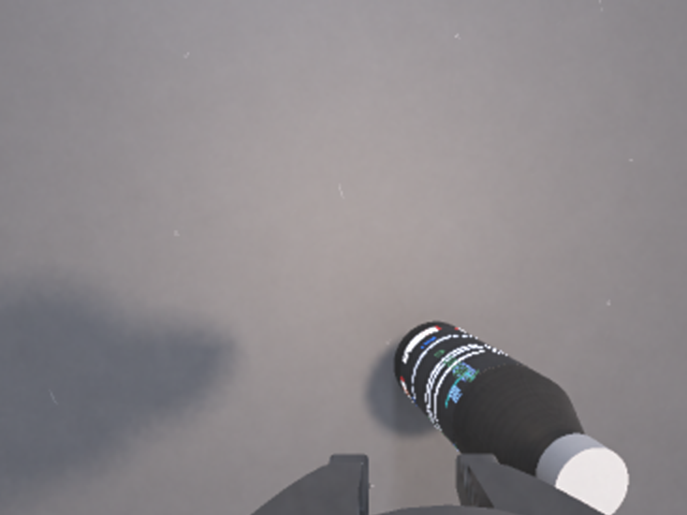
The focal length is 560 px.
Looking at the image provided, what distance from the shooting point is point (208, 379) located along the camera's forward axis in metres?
0.336

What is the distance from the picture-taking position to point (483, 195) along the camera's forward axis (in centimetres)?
35.9

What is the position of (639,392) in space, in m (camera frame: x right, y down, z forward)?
(0.213, 0.098, 0.395)

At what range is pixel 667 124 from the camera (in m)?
0.379

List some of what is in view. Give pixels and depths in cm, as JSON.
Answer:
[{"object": "bottle", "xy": [506, 412], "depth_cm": 23.1}]

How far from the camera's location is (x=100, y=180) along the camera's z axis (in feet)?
1.035

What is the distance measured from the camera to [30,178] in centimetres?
30.9

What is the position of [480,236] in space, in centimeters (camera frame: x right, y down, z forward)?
(8.8, -1.2, 36.1)

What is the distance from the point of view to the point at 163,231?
324mm

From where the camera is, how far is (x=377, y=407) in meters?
0.358

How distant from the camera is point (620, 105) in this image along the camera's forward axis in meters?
0.371
